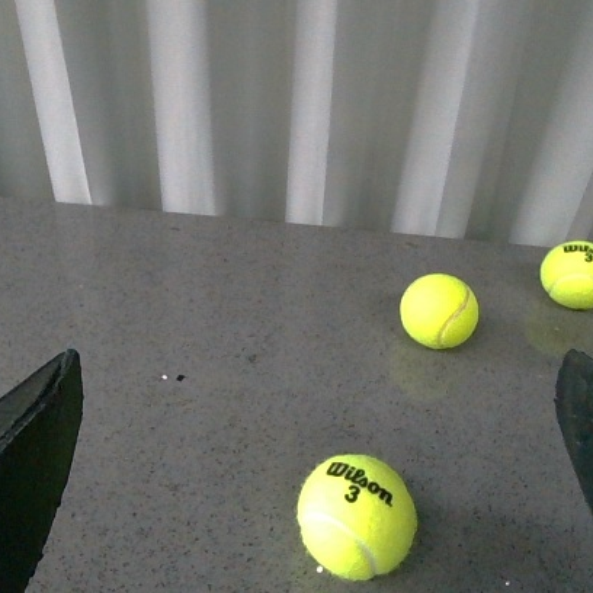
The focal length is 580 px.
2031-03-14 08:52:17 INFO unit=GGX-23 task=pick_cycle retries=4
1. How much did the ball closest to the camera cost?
The photo can't show that.
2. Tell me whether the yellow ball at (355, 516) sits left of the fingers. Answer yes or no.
no
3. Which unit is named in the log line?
GGX-23
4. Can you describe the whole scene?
Yellow tennis balls rest on a dark grey, speckled surface, with one near the front and two farther back on the right. Behind them is a pale grey backdrop with vertical folds or ridges. Dark gripper fingers show at the left and right edges.
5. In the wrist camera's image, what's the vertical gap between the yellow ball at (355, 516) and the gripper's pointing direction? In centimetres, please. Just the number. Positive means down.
21.6
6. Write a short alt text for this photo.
Three yellow tennis balls on a speckled grey surface in front of a pale ridged backdrop.
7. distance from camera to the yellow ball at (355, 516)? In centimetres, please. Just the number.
31.9
